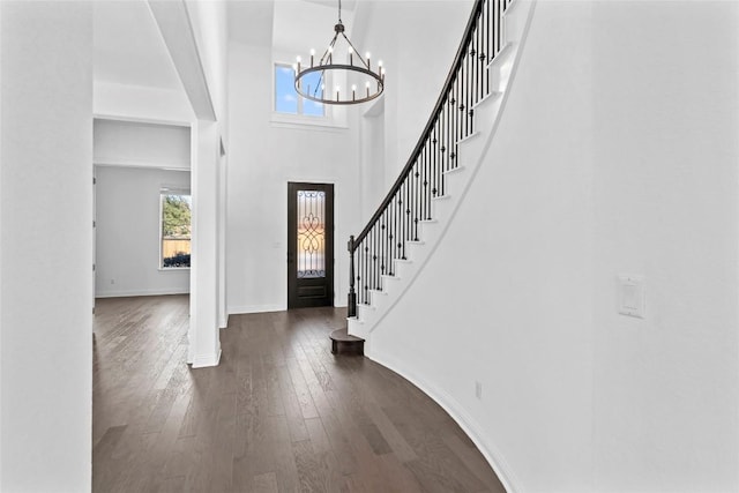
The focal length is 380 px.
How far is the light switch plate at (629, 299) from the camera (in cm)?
124.1
